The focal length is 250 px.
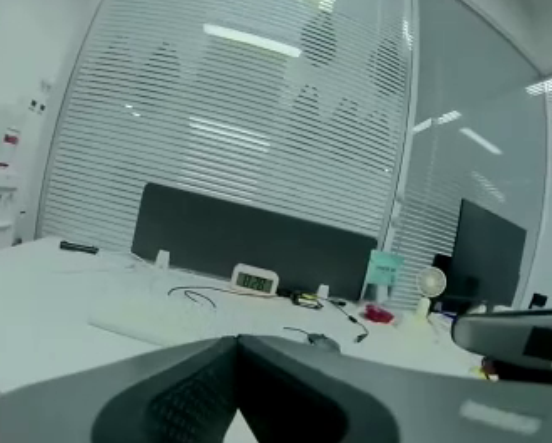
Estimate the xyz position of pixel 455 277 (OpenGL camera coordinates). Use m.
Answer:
(0.680, -0.211, -0.865)

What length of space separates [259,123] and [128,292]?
2.150ft

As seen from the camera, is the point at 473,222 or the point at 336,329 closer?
the point at 336,329

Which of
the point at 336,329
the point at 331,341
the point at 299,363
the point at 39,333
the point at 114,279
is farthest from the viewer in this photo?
the point at 336,329

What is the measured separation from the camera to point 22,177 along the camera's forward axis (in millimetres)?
1415

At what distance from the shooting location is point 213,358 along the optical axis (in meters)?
0.090

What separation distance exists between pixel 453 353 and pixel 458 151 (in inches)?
34.10

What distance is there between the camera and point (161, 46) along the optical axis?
70.6cm

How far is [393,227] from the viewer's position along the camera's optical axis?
36.86 inches

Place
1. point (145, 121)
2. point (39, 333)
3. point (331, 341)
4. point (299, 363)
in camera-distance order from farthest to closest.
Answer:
point (145, 121), point (331, 341), point (39, 333), point (299, 363)

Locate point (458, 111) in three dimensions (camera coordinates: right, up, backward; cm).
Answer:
(87.7, 50.5, -103.0)

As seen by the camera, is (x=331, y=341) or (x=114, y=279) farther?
(x=114, y=279)

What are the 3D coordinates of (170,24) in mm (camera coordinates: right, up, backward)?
(-355, 707, -705)

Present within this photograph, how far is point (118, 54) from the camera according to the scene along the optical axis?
665 millimetres

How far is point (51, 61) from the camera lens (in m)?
1.513

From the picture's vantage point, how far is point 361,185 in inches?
36.84

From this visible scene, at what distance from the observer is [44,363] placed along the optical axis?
0.218 meters

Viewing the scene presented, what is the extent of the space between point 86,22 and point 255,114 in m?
0.704

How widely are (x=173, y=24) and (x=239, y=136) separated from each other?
48.9 centimetres

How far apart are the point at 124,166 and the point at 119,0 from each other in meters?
0.658

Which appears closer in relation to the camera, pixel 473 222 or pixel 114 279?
pixel 114 279

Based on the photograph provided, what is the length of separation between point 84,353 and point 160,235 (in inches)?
18.32

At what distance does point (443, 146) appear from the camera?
101.2 centimetres
